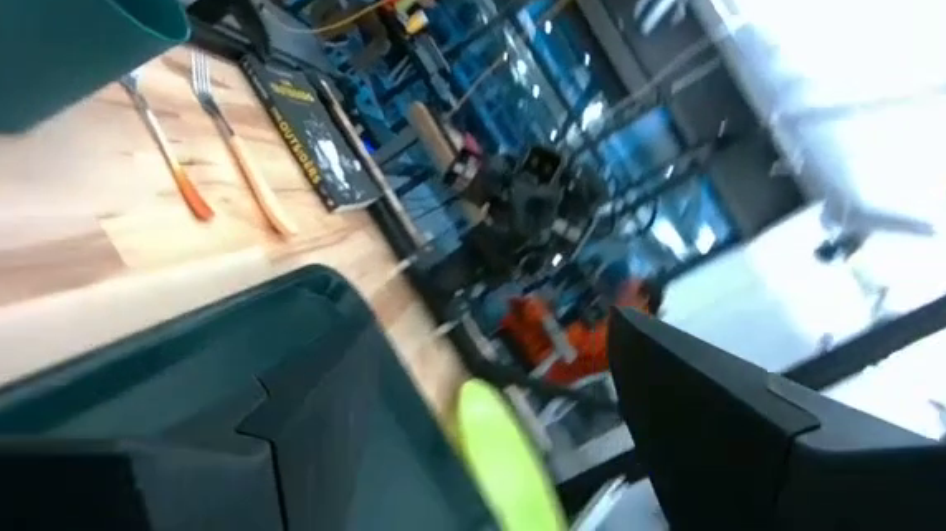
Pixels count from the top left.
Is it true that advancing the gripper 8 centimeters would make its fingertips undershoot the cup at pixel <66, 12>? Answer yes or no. Yes
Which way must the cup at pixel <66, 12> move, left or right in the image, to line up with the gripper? Right
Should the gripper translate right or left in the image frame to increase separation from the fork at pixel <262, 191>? Right
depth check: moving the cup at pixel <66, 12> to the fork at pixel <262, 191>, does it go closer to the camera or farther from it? Farther
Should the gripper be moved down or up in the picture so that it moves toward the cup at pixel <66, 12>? Up
